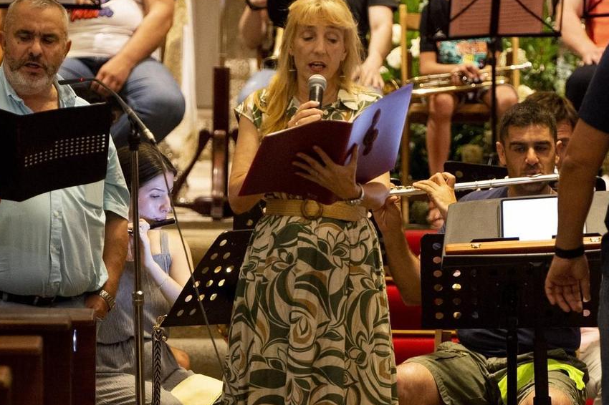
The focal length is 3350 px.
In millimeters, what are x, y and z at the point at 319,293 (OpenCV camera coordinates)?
(39, 232, 8492)

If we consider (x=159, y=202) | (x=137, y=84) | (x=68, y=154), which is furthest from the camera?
(x=137, y=84)

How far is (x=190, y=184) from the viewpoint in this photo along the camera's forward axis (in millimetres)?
18861

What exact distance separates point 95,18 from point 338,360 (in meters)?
6.28

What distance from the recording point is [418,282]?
8.96 m

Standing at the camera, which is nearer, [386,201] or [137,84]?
[386,201]

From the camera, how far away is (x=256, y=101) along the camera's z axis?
8.82m

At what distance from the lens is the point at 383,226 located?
28.3ft

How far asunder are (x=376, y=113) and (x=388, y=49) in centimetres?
685

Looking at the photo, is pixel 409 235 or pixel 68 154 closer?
pixel 68 154

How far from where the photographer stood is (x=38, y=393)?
615cm

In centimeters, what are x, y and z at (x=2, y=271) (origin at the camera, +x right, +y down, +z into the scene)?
(-79, 18, 874)

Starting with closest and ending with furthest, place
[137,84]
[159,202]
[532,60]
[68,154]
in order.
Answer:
[68,154] → [159,202] → [137,84] → [532,60]

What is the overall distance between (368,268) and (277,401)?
0.41 m

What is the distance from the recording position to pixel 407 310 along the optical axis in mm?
12660

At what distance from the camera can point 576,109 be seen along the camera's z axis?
12.9 m

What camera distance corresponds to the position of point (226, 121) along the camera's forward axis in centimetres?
1448

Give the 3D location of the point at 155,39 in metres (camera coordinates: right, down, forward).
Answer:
(-0.63, -0.69, 14.27)

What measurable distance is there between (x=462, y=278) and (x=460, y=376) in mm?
1650

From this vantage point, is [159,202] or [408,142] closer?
[159,202]

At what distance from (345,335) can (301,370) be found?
0.47 ft

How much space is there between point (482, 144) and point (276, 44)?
45.2 inches

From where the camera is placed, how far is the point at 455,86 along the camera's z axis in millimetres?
14836
